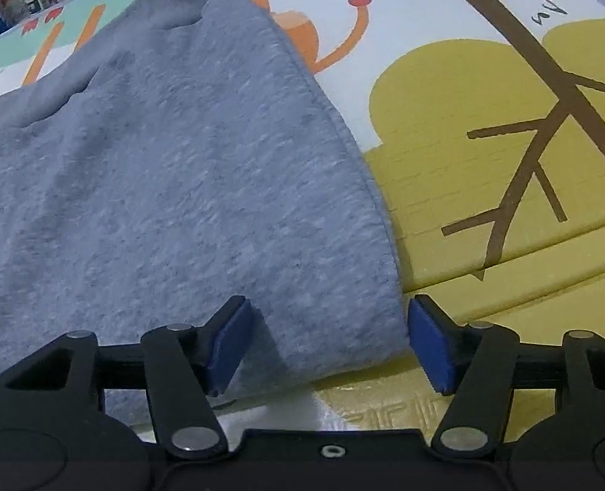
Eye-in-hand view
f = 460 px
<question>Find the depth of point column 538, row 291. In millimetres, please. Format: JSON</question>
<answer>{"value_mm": 184}</answer>
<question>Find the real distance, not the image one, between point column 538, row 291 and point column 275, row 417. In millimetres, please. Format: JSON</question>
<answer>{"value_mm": 124}</answer>
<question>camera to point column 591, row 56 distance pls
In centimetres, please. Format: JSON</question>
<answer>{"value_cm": 25.6}</answer>
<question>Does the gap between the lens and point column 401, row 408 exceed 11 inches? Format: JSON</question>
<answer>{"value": false}</answer>
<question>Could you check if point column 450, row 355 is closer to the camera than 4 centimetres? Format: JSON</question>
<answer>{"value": false}</answer>
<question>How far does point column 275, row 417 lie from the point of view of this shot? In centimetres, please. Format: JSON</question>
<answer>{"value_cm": 17.4}</answer>
